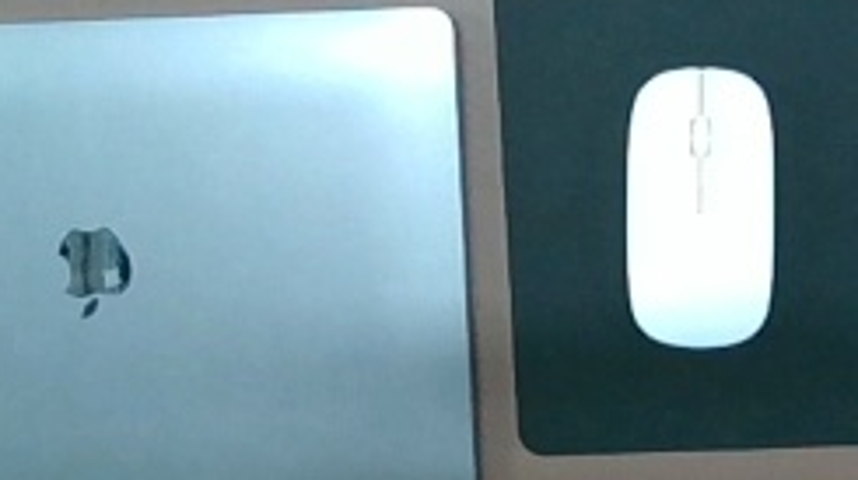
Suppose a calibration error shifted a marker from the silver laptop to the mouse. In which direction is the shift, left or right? right
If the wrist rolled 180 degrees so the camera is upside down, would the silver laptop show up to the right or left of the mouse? right
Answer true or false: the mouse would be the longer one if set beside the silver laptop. false
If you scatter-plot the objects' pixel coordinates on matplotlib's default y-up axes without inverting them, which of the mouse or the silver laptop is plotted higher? the silver laptop
